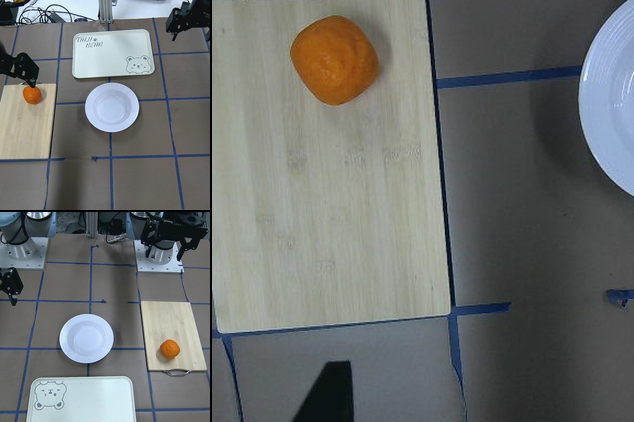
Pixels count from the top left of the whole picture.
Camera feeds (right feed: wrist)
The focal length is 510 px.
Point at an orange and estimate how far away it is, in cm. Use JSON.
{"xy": [333, 60], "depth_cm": 42.8}
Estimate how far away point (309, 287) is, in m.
0.522
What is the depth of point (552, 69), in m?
0.517
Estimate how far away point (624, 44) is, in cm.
49.0
